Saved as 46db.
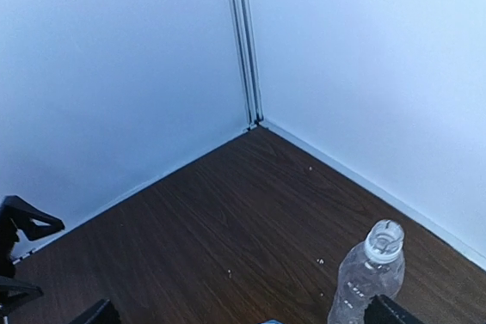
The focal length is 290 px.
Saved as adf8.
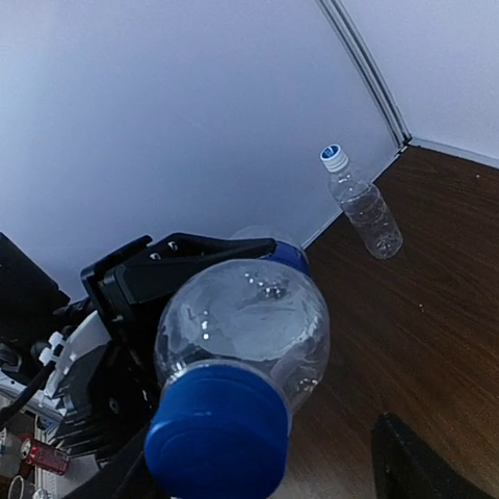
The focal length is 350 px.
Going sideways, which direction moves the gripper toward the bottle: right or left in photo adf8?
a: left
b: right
b: right
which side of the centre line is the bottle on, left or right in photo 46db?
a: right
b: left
a: right
